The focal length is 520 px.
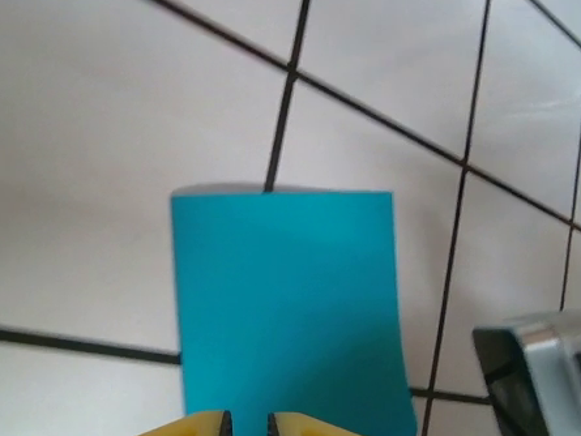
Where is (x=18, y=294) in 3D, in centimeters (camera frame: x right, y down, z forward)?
(-6.7, 1.9, 12.1)

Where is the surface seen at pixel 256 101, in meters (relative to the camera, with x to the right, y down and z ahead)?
(-0.011, -0.038, 0.169)

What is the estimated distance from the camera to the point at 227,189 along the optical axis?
160 mm

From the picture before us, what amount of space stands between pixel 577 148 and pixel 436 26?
0.130 meters

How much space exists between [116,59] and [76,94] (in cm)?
1.6

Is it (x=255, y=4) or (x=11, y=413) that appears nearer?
(x=11, y=413)

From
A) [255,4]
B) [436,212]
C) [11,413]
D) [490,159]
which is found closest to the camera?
[11,413]

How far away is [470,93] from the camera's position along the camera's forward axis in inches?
9.53

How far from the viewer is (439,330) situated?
22.2cm

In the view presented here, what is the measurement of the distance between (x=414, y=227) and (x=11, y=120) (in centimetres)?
15.3

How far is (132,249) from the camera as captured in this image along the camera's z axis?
14.0 centimetres

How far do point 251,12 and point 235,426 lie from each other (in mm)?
132

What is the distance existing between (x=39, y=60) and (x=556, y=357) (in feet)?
0.511

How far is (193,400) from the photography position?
0.150m

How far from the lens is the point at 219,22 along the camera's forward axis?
162 mm

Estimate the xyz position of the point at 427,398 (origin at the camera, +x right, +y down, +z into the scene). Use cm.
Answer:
(5.7, 7.5, 21.6)

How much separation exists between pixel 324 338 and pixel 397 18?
12.9cm

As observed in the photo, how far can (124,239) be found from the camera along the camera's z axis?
139mm

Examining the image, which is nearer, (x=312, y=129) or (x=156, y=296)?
(x=156, y=296)

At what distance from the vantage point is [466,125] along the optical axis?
23.9 cm

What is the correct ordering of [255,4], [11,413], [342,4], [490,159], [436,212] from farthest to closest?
[490,159] → [436,212] → [342,4] → [255,4] → [11,413]

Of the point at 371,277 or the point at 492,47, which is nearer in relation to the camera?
the point at 371,277

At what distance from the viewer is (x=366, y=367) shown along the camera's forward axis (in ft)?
0.636
